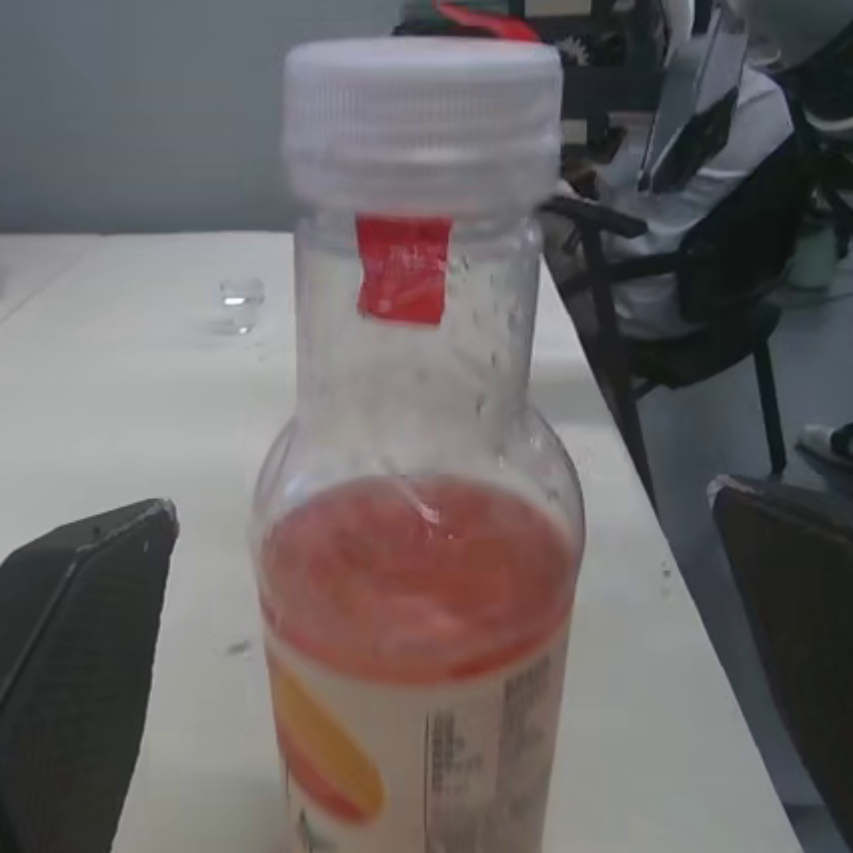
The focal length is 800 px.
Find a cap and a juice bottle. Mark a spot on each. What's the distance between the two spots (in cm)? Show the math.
Cap: pixel (401, 127), depth: about 9.5 cm
Juice bottle: pixel (419, 527), depth: about 12.6 cm
Gap in the image plane: about 5.1 cm
Depth gap = 12.6 - 9.5 = 3.1 cm
Total distance = sqrt(gap in the image plane^2 + depth gap^2) = sqrt(5.1^2 + 3.1^2) = 6.0 cm
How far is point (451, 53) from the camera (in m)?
0.10
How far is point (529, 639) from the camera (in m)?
0.13
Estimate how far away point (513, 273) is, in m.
0.11
